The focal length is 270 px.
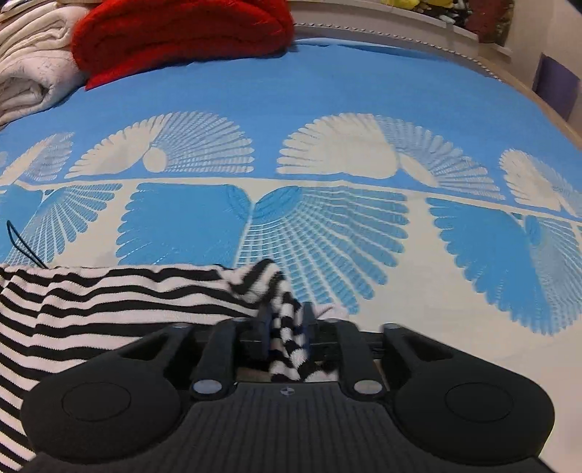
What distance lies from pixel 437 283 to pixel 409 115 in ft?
0.94

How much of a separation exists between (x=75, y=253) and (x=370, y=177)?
300 mm

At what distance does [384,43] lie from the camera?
65.6 cm

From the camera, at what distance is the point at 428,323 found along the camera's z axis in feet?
0.55

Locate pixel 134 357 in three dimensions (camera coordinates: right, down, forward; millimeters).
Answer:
(-48, 34, 68)

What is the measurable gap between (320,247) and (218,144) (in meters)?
0.18

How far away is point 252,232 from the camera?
214 millimetres

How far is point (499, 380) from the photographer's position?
0.05 meters

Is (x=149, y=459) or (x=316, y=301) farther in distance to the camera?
(x=316, y=301)

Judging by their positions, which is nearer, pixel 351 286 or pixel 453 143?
pixel 351 286

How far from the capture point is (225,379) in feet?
0.20

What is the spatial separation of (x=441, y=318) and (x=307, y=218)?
0.13 m

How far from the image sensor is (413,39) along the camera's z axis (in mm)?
756

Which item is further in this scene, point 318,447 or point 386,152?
point 386,152

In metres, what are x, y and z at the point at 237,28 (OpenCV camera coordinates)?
(-0.116, -0.479, 0.448)

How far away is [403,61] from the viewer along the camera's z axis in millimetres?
549

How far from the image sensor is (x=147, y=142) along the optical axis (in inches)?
12.04

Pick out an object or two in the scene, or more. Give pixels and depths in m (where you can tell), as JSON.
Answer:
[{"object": "thin dark cable", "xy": [21, 243]}, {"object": "folded red blanket", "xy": [182, 33], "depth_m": 0.443}, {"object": "striped garment", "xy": [108, 301]}]
